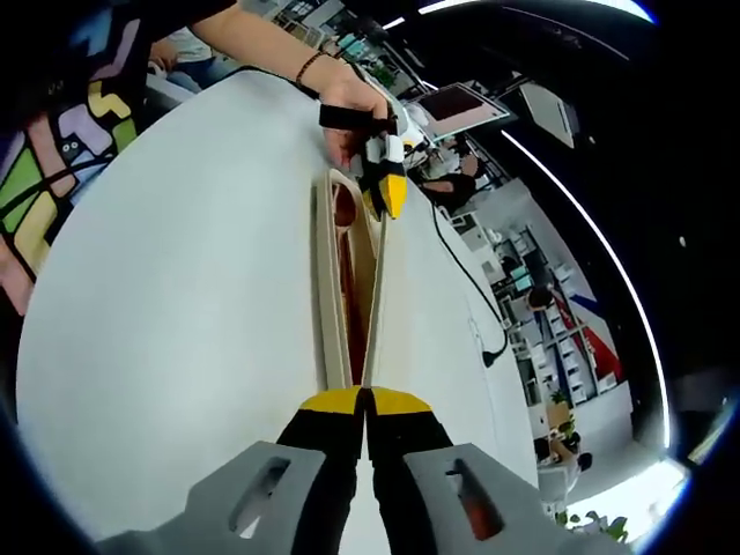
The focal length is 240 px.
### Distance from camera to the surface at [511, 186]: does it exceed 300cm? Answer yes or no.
yes

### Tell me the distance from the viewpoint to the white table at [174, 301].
about 9.3cm

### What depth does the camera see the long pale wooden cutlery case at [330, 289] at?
about 17.0cm

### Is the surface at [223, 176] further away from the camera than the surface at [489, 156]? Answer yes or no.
no

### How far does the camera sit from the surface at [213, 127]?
about 15.8cm

